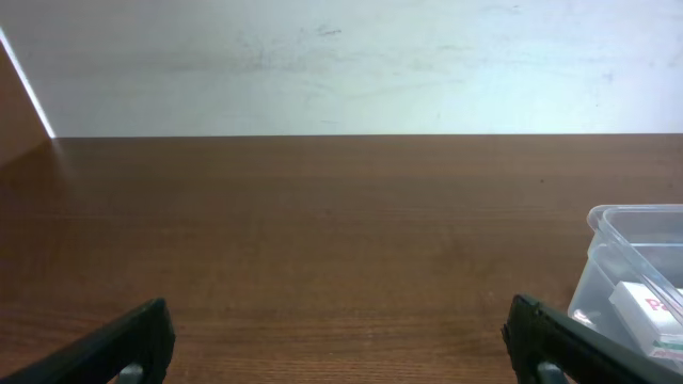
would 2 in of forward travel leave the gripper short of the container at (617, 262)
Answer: Yes
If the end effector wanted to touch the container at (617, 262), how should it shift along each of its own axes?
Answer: 7.1 in right / 2.7 in down / 4.4 in forward
